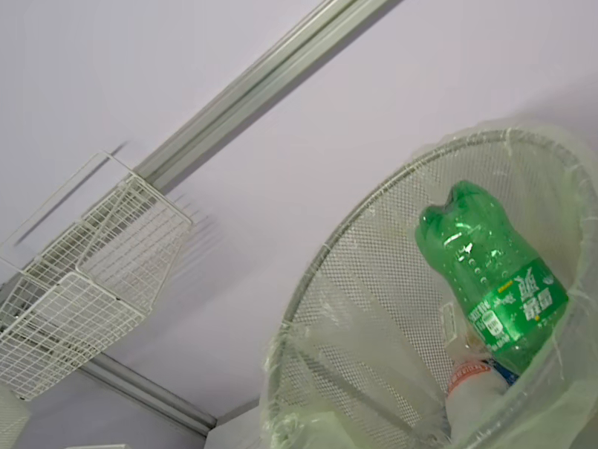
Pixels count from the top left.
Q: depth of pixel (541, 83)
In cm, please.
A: 50.2 cm
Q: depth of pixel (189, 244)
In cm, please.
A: 72.7 cm
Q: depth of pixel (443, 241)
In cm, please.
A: 32.5 cm
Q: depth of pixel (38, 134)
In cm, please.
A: 65.1 cm
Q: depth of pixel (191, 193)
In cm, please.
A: 67.0 cm
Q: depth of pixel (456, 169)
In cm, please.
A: 39.8 cm
